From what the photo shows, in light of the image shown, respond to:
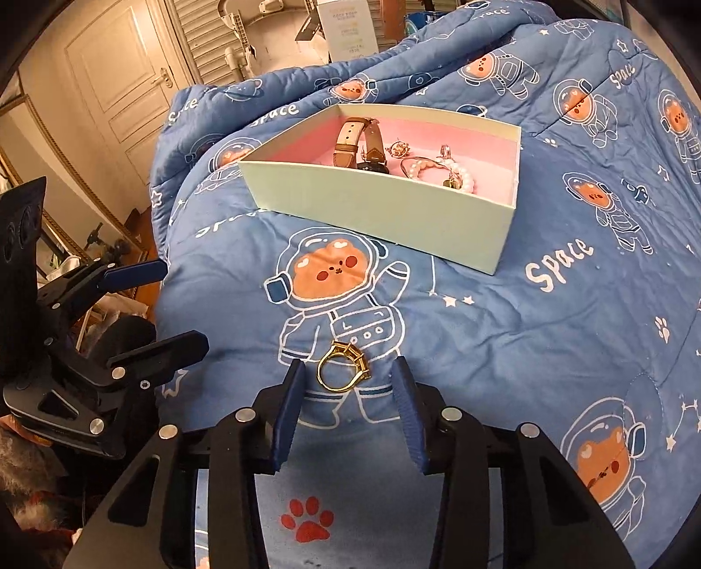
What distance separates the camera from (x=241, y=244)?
19.0cm

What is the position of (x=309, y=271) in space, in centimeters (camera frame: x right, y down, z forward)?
(-2.5, -1.5, 16.4)

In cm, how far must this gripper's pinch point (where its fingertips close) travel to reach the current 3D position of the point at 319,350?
1.9

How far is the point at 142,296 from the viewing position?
1102 mm

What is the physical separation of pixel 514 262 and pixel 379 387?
112 mm

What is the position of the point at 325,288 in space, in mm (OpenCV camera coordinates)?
(-14, -4, 155)

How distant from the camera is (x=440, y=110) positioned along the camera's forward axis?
0.199 m

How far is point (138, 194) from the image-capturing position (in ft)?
5.553

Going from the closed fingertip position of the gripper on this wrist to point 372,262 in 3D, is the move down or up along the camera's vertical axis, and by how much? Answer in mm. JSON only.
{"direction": "up", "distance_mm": 56}

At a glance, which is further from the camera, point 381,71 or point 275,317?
point 381,71

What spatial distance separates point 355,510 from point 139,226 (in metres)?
2.394

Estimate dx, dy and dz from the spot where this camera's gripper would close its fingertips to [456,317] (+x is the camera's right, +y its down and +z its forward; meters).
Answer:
(0.053, -0.025, 0.001)

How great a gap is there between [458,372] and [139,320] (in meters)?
0.394

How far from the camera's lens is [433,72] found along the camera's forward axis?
0.281 m

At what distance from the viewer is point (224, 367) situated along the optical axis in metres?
0.130

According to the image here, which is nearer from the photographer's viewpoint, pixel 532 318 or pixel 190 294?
pixel 532 318

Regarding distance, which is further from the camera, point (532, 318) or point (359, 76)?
point (359, 76)

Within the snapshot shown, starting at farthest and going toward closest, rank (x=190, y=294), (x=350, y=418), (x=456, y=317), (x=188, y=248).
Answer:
(x=188, y=248) > (x=190, y=294) > (x=456, y=317) > (x=350, y=418)

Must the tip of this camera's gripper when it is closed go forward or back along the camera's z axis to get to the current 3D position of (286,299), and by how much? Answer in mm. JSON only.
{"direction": "forward", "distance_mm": 26}

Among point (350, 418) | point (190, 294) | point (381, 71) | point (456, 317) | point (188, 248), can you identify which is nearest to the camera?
point (350, 418)

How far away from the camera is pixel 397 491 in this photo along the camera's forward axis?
0.282 ft

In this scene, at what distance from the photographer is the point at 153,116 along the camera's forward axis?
50.05 inches

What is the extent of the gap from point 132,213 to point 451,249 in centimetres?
266.8

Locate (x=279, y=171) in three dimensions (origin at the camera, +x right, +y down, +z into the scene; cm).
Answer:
(-4.9, -8.6, 16.9)

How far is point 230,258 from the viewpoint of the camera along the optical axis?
7.24 inches

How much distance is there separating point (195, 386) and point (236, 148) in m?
0.299

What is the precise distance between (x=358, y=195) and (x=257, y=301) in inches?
3.46
